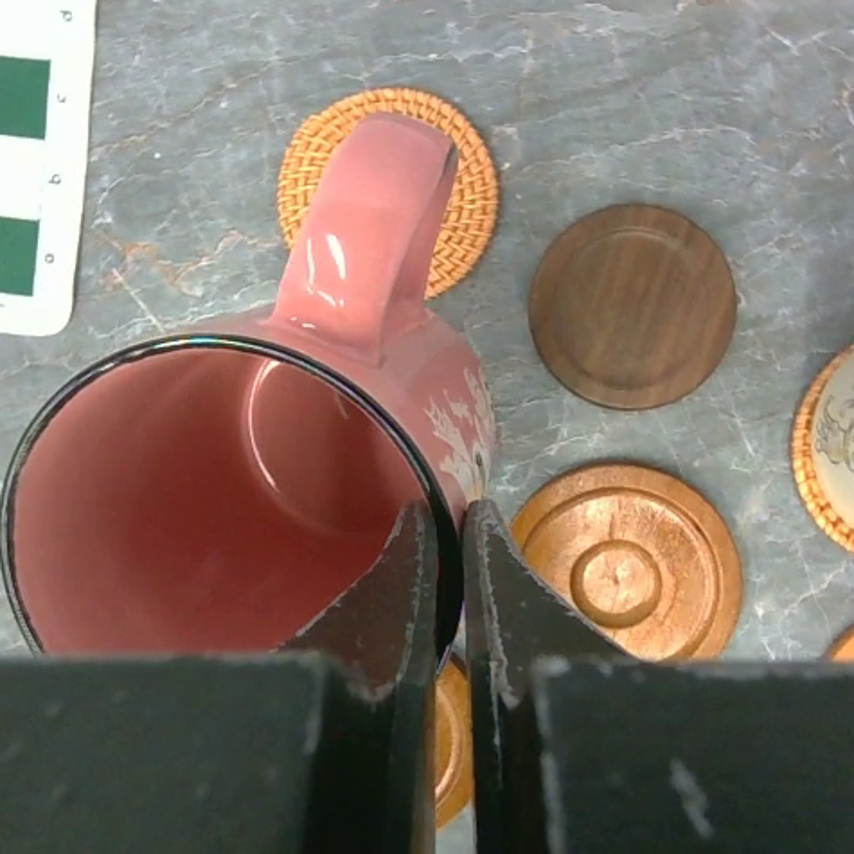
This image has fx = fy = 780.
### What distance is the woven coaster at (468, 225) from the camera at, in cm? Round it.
Somewhere near 34 cm.

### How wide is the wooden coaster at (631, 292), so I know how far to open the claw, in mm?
Looks like 89 mm.

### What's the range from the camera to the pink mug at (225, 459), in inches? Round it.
It's roughly 7 in from the lens.

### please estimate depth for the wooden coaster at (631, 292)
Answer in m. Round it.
Estimated at 0.34 m.

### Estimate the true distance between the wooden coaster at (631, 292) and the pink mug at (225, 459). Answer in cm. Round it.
21 cm or so.

